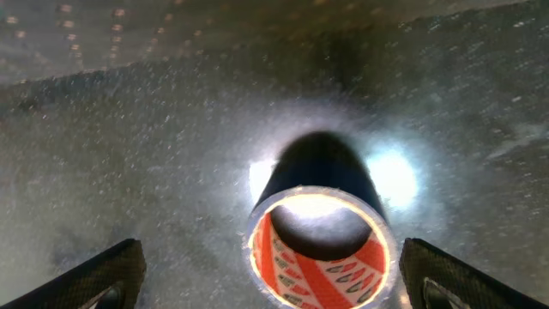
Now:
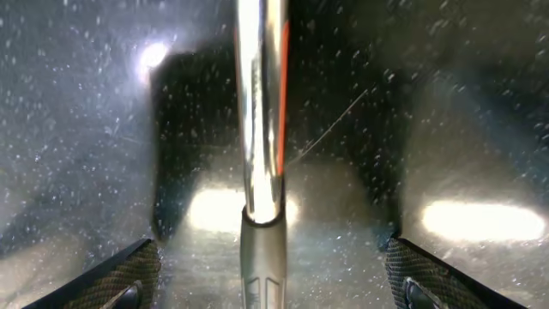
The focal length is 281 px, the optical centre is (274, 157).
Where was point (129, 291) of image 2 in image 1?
on the gripper
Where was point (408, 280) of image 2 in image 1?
on the gripper
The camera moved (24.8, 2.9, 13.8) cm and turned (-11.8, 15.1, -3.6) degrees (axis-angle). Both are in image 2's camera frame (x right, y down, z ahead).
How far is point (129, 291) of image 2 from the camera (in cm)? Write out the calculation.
Same point in image 1: it moves with the camera, so can't triangulate
Depth by eye ≈ 7.5 cm
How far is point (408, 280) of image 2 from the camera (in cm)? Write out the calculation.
Same point in image 1: it moves with the camera, so can't triangulate
Depth by eye ≈ 8.4 cm
